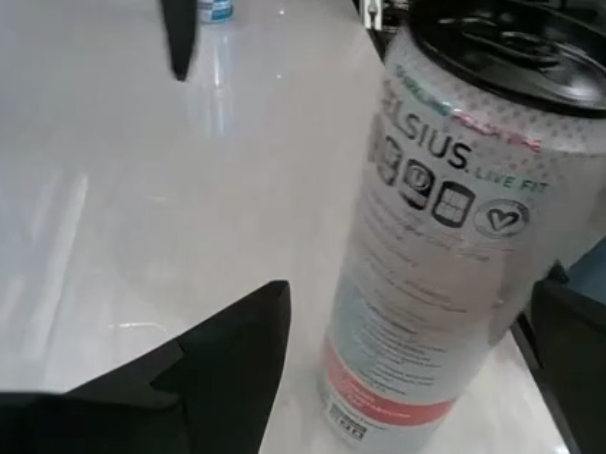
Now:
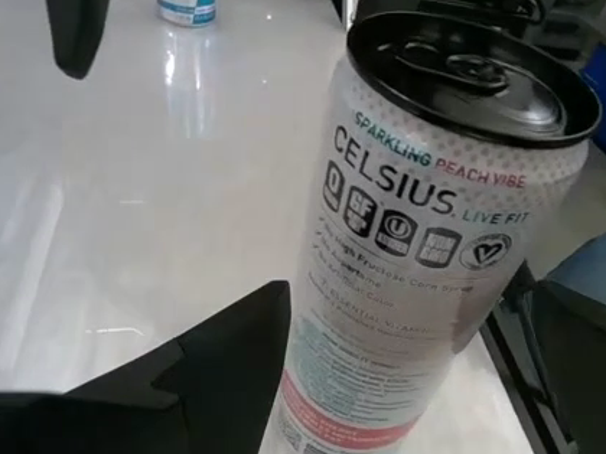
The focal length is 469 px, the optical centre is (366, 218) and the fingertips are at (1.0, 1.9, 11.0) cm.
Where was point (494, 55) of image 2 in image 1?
[542, 32]
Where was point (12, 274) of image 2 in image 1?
[38, 272]
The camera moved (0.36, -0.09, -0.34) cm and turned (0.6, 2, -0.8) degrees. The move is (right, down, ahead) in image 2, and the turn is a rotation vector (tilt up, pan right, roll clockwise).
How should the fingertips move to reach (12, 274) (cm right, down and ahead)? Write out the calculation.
Match in image 1: (38, 272)
Lens distortion: small
Without the rotation = (38, 272) rotated by (-0.6, -2, 0.8) degrees = (12, 274)
Parallax in x = 12 − 12 = 0 px, too small to triangulate
Depth by eye ≈ 21.3 cm
Right of the camera ≈ -16.3 cm
Down from the camera ≈ 2.6 cm
From the fingertips = (right, down, depth) − fingertips = (-16.3, 2.6, 21.3) − (1.0, 1.9, 11.0) = (-17.3, 0.7, 10.3) cm
Would the fingertips close on that exact spot? no
